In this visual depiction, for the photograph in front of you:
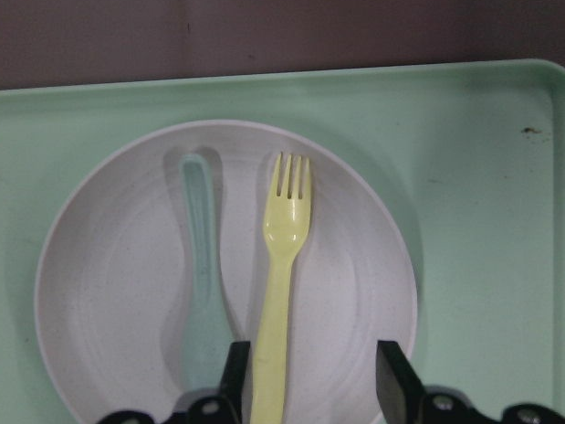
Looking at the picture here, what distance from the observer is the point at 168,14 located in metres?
0.229

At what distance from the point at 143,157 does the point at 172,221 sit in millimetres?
39

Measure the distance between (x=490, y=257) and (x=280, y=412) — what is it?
5.88 inches

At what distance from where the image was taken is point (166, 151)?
22.2cm

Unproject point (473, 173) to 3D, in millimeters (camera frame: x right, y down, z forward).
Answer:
(108, -22, 241)

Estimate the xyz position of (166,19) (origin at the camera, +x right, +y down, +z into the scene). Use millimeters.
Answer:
(-63, -104, 230)

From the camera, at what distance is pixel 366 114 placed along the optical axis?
237 mm

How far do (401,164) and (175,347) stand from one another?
6.53 inches

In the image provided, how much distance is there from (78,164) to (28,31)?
7.5cm

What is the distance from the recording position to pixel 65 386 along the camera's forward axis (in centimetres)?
22.2

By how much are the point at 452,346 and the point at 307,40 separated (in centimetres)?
19.4

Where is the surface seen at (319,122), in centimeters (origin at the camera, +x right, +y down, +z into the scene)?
(2.1, -5.0, 23.7)

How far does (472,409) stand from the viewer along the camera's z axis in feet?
0.366

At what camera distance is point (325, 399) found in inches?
9.80

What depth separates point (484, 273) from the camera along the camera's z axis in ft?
0.805

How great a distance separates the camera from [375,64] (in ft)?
0.772

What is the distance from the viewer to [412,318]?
221 mm

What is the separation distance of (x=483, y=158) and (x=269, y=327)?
153mm
